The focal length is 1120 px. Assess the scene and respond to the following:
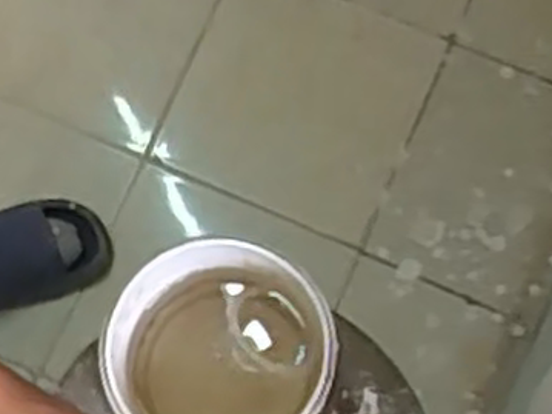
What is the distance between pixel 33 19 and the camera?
146.6cm

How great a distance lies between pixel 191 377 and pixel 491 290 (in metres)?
0.606

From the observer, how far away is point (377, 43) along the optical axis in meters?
1.461

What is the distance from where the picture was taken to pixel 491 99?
1455 millimetres

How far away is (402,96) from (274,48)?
178 millimetres

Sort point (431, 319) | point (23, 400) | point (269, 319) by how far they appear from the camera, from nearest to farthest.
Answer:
point (23, 400) < point (269, 319) < point (431, 319)

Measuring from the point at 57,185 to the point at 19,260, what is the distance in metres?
0.138

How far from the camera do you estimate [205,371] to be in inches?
35.16

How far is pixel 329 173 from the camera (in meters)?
1.428

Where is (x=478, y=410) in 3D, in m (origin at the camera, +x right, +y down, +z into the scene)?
(0.243, 0.243, 1.341)

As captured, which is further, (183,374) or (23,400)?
(183,374)

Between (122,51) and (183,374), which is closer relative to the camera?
(183,374)

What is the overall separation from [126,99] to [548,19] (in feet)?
1.840

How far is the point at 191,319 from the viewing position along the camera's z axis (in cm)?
90.0

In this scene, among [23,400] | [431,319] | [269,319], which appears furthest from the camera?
[431,319]

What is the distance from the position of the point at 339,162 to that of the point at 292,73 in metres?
0.135

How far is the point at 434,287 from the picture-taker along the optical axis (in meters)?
1.397

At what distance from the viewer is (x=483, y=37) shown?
147.2cm

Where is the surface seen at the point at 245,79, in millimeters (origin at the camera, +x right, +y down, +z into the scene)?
(-40, -166, 1459)

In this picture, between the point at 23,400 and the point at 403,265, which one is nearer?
the point at 23,400

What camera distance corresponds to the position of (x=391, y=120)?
1.435m

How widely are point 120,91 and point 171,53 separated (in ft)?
0.276

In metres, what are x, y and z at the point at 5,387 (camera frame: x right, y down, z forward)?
(-0.123, 0.082, 0.504)
